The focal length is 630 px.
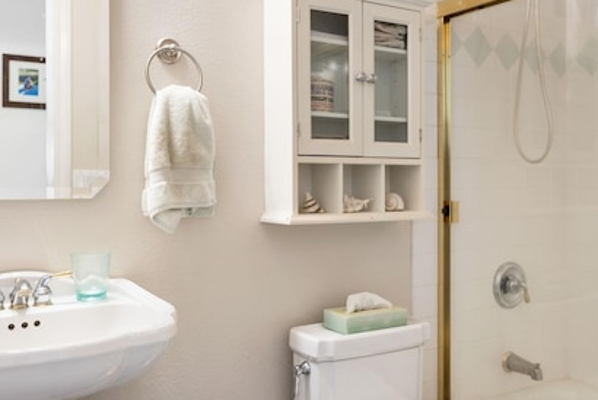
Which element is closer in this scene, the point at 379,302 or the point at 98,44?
the point at 98,44

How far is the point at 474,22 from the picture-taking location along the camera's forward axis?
221cm

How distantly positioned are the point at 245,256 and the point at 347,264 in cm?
38

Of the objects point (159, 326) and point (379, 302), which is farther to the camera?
point (379, 302)

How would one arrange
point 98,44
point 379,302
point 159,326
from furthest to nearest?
1. point 379,302
2. point 98,44
3. point 159,326

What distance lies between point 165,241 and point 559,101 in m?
1.36

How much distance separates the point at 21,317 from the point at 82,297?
0.50 feet

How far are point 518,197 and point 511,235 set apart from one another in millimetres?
137

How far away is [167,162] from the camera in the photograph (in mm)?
1585

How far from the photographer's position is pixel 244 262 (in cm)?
187

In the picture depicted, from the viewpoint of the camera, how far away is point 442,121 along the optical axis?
2.27 metres

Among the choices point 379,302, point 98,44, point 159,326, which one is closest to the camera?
point 159,326

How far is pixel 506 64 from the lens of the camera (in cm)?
220

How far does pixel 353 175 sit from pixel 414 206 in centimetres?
22

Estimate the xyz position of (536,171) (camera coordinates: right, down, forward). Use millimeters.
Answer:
(815, -97, 2146)

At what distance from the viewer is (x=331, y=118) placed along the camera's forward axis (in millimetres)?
1843

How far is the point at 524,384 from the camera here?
7.10 ft

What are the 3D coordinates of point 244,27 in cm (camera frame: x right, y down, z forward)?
(-16, -51, 187)

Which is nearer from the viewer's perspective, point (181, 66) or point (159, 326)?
point (159, 326)

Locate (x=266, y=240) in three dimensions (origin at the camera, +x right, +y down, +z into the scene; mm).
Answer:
(-100, 123, 1909)

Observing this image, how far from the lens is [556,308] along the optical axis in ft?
7.04

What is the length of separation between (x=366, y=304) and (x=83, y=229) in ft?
2.80

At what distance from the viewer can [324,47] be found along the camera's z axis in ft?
6.03
